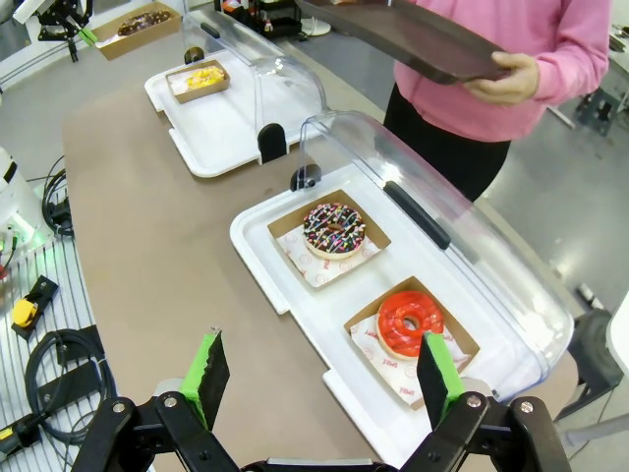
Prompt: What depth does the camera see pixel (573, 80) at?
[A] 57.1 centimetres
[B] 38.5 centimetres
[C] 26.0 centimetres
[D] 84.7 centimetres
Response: [B]

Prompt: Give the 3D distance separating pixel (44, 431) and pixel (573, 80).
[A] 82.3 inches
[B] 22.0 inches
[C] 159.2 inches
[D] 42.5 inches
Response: [D]

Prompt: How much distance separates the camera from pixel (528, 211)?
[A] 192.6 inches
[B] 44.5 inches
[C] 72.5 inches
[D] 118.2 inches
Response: [C]

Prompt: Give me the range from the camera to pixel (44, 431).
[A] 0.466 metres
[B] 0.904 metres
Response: [A]

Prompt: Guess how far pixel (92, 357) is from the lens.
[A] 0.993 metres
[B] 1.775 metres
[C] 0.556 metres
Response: [C]

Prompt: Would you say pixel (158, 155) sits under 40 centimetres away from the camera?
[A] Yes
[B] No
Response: [B]

